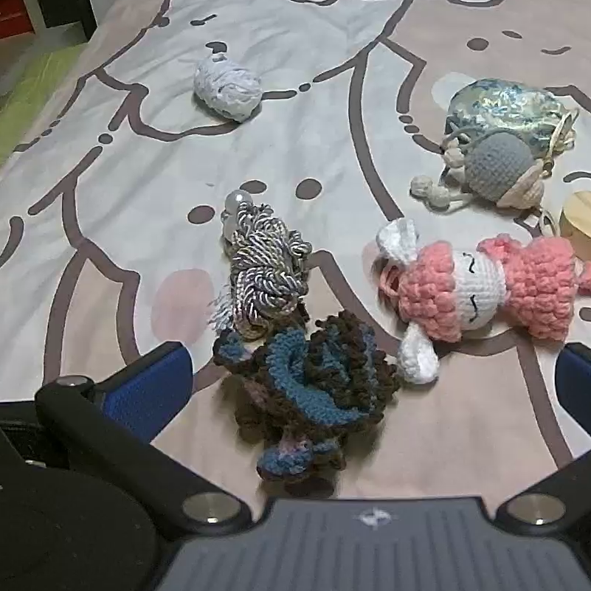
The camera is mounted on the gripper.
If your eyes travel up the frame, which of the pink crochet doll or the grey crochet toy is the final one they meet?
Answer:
The grey crochet toy
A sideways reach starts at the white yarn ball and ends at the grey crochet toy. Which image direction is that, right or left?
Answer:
Right
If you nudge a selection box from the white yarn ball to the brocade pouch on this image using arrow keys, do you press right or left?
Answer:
Right
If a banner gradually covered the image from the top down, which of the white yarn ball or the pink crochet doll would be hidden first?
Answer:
The white yarn ball
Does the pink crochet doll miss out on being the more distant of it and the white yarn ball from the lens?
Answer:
Yes
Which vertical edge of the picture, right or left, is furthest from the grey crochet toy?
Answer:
Left
